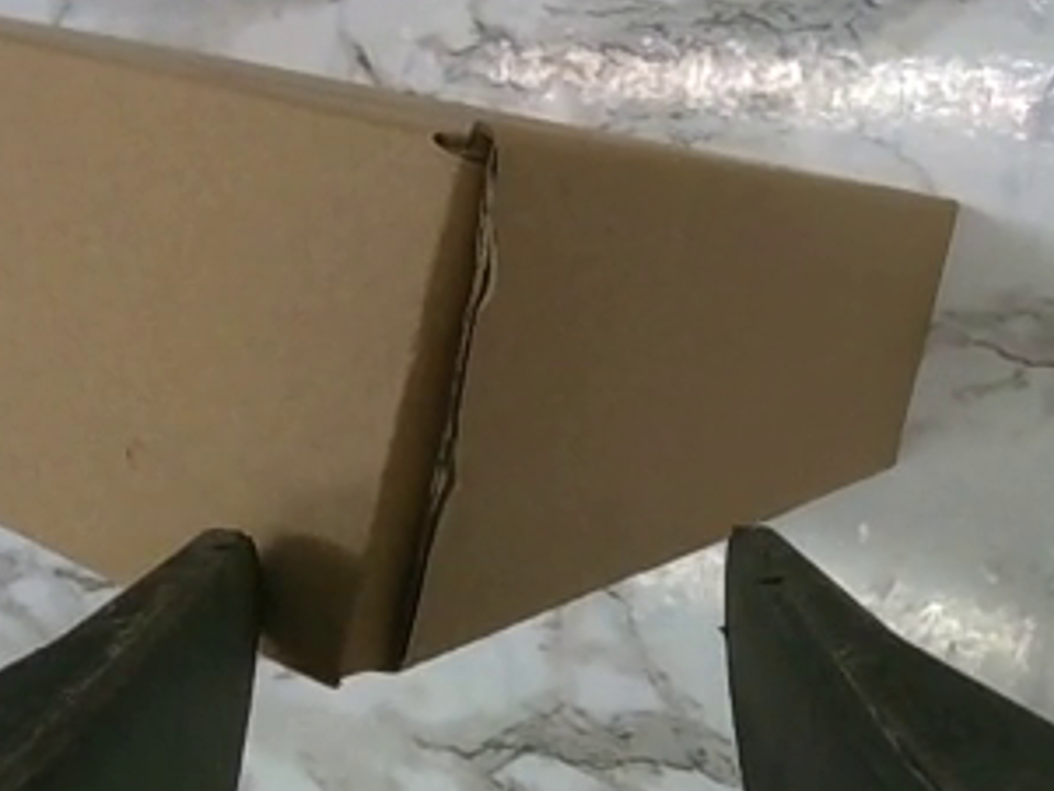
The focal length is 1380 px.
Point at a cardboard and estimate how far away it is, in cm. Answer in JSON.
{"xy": [127, 295], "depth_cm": 16.1}
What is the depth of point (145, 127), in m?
0.16
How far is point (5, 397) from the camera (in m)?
0.17
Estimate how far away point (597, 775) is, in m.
0.35
